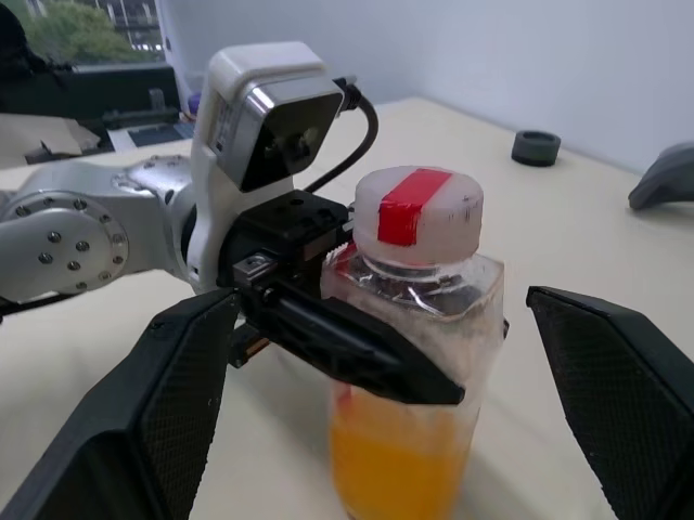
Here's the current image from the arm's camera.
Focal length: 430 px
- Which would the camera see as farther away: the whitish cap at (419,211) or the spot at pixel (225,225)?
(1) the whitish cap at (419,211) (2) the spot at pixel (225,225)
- (2) the spot at pixel (225,225)
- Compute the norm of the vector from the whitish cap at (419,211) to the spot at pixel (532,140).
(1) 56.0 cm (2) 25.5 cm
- (1) 56.0 cm
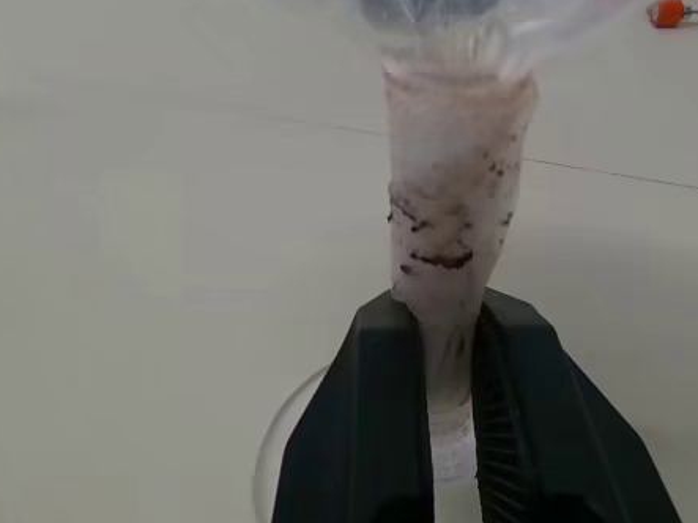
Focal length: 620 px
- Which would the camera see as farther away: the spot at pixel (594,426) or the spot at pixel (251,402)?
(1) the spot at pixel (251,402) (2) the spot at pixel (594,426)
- (1) the spot at pixel (251,402)
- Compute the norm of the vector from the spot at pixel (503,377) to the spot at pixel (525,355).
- 0.4 cm
